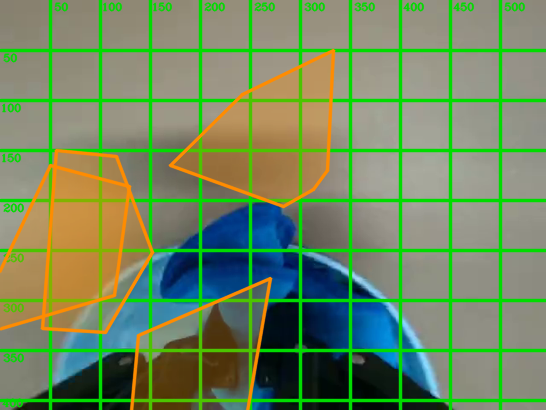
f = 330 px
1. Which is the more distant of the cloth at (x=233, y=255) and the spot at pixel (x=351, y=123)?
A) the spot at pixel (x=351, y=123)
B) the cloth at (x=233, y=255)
A
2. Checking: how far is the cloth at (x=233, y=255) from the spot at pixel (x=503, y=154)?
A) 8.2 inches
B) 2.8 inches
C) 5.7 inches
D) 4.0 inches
C
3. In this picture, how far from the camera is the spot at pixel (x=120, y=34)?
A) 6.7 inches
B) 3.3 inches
A
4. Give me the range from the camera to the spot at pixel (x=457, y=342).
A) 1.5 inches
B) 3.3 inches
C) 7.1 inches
C
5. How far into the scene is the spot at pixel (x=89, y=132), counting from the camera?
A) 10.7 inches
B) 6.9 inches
B
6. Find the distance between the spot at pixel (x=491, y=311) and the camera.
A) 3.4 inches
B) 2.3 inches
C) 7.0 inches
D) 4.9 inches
C
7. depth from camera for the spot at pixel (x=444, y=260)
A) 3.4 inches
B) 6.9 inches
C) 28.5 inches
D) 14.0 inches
B
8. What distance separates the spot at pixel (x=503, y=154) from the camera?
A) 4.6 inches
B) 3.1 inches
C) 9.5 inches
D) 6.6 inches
D
